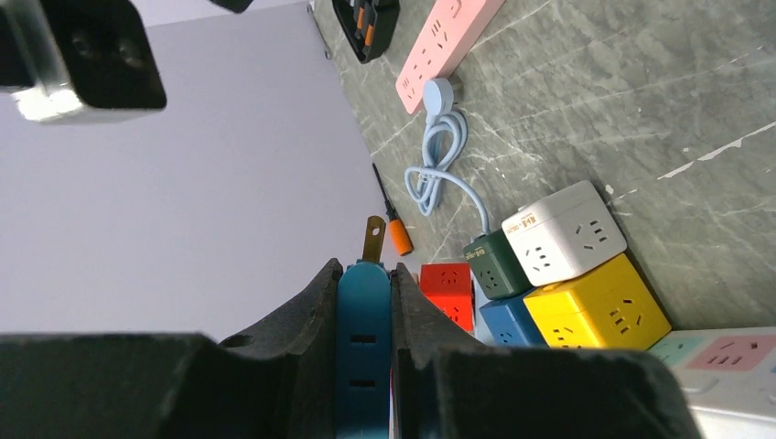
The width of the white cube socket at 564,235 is 7.1 cm.
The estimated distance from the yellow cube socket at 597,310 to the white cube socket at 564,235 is 5.2 cm.
